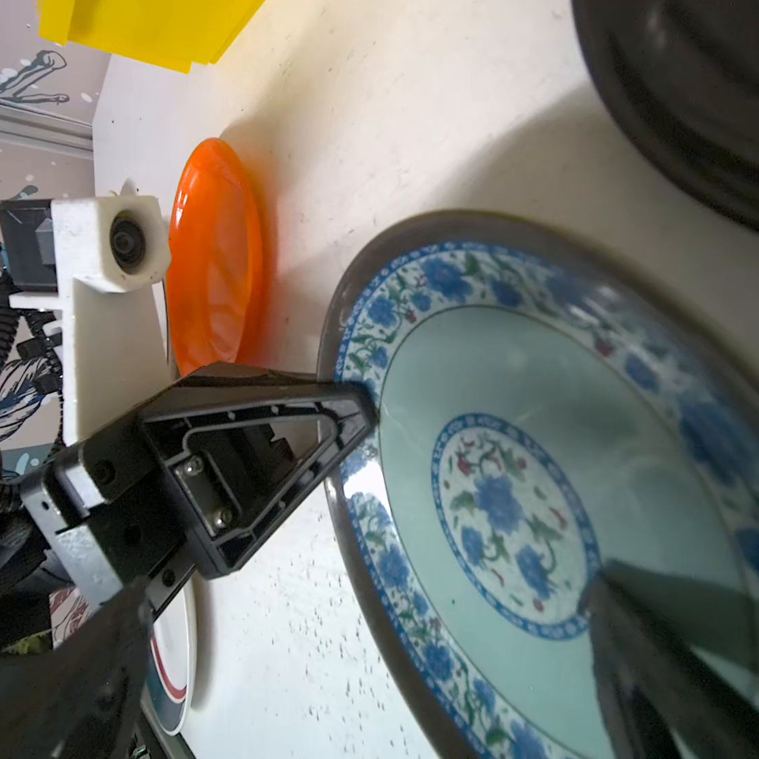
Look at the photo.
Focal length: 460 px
To line the gripper up with the round teal-patterned plate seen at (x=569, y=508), it should move 4.5 cm to the right and 0.9 cm up.
